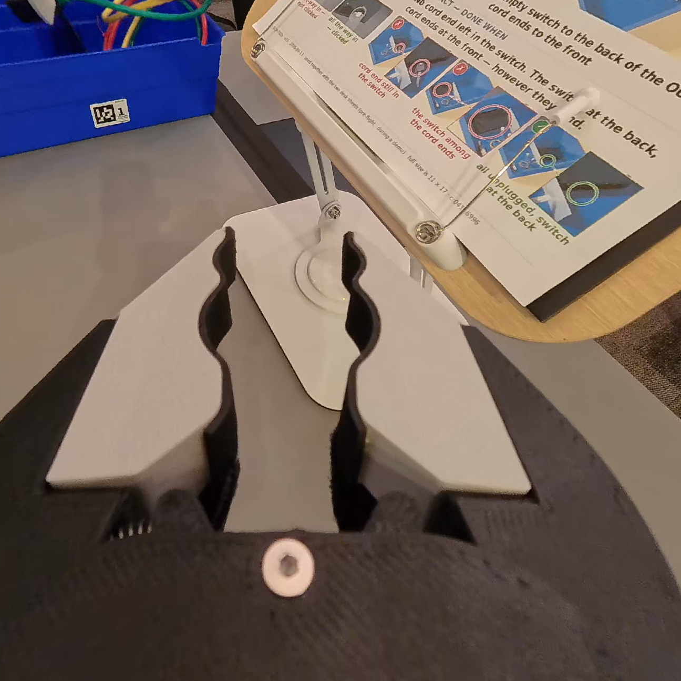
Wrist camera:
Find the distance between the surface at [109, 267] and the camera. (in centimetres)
Somewhere near 35.6cm.
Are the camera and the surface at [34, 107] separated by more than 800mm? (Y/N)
N.
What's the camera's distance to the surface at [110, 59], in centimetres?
It's roughly 36.1cm from the lens.
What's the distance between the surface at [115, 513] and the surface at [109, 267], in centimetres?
Straight line: 36.0cm.
